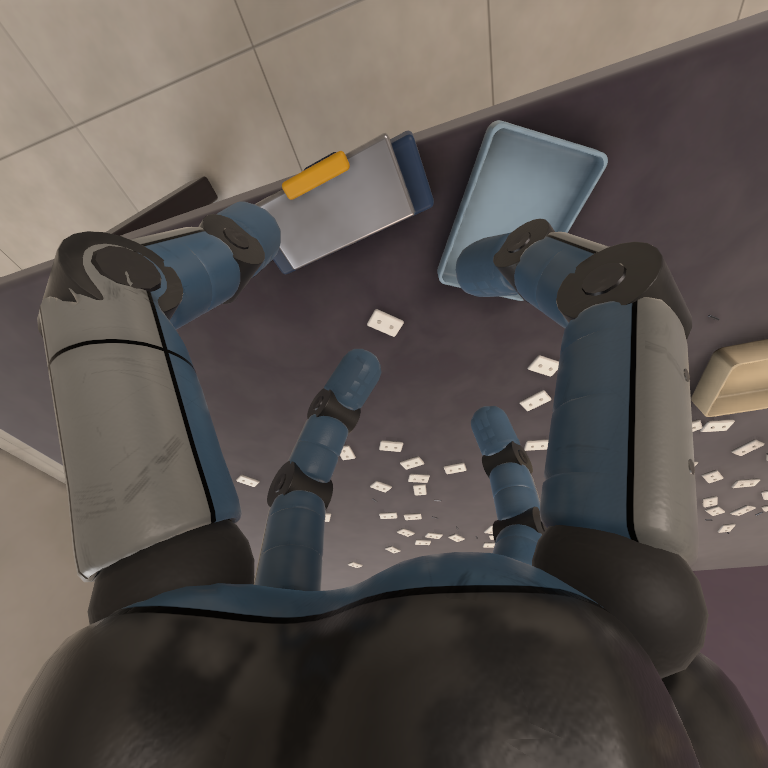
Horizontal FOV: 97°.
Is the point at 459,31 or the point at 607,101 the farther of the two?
the point at 459,31

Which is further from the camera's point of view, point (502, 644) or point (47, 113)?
point (47, 113)

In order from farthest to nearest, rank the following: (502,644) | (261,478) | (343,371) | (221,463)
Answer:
(261,478) → (343,371) → (221,463) → (502,644)

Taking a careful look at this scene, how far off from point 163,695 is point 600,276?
0.274ft

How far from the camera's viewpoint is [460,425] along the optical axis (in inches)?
18.63

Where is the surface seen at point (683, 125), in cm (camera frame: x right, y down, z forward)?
(21.3, -18.4, 24.0)

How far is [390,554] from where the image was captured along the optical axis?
31.95 inches

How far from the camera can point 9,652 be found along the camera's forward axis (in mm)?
1674

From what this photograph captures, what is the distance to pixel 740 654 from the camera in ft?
2.92

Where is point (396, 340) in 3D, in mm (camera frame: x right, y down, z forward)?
(14, -48, 372)

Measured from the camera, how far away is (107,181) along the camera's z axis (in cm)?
92.1

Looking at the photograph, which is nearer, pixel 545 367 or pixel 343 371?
pixel 343 371

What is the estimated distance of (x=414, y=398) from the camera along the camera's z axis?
1.431 feet

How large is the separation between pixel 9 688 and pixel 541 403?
9.151ft

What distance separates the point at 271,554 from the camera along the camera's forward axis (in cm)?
10.0

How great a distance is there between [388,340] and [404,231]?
11.7 cm

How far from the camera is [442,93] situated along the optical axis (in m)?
0.79

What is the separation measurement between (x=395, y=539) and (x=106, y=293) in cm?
78.7

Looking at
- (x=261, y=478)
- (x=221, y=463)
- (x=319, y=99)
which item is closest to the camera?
(x=221, y=463)

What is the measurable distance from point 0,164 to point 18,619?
7.066 feet

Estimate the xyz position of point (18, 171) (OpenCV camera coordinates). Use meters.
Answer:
(-0.984, -0.572, 0.906)

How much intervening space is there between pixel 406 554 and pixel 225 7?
125.7 centimetres

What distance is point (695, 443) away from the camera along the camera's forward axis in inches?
19.60
